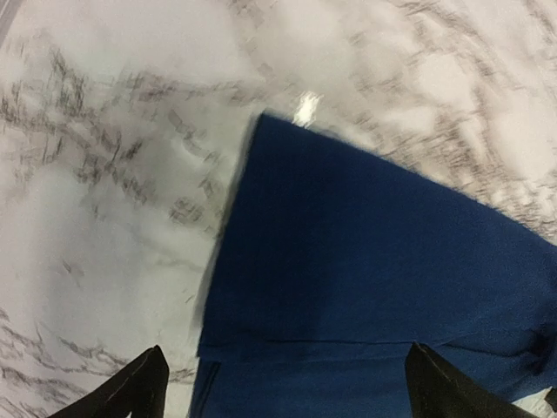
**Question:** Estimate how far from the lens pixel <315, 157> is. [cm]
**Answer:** 14.7

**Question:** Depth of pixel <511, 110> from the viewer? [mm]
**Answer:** 180

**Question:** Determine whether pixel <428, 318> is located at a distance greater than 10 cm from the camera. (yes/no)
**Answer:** Yes.

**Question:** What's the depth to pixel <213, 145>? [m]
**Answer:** 0.135

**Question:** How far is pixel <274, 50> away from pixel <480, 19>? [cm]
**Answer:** 17.8

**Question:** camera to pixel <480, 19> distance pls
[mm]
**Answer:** 161

